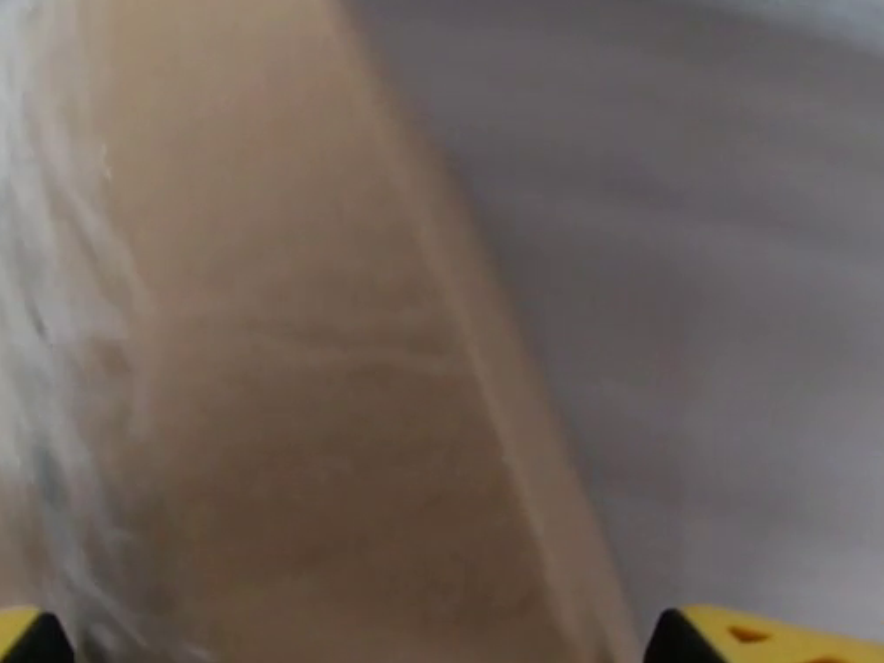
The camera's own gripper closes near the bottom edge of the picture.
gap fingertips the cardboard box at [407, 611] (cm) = 1.5
